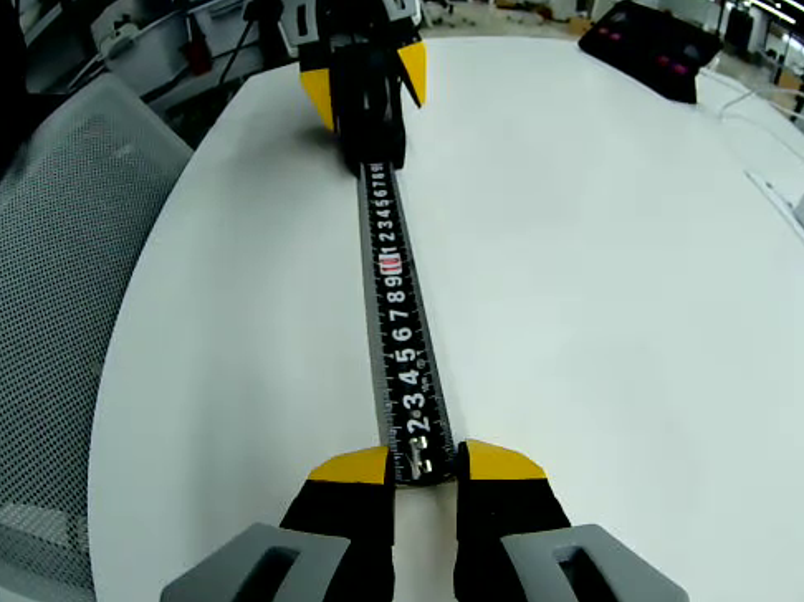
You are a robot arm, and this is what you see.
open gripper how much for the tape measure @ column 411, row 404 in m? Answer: Approximately 0.026 meters
